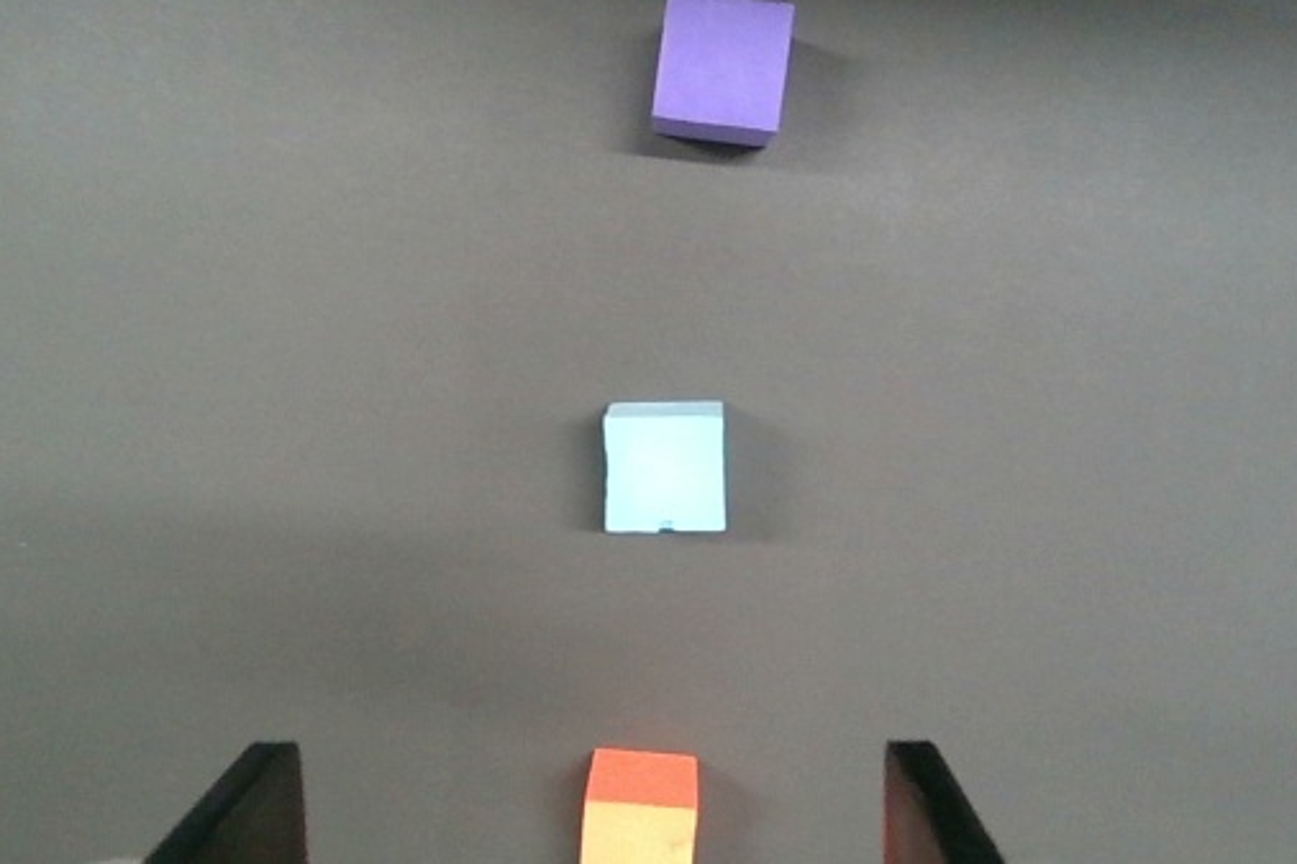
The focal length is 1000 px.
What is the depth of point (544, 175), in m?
0.541
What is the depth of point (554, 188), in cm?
54.2
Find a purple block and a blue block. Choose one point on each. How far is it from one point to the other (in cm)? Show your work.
Purple block: at (724, 65), depth ≈ 47.5 cm
Blue block: at (665, 465), depth ≈ 50.0 cm
Gap across the image ≈ 19.5 cm
Depth gap = 50.0 - 47.5 = 2.5 cm
Straight-line distance = √(gap across the image² + depth gap²) = √(19.5² + 2.5²) = 19.7 cm
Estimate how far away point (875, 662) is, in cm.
57.3
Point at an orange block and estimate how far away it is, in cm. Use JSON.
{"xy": [639, 831], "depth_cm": 53.2}
